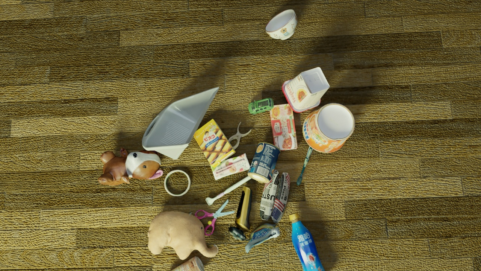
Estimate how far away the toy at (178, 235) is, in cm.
107.1
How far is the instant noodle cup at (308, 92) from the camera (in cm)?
110.1
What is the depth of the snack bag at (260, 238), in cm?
100.9
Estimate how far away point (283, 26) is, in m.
1.143
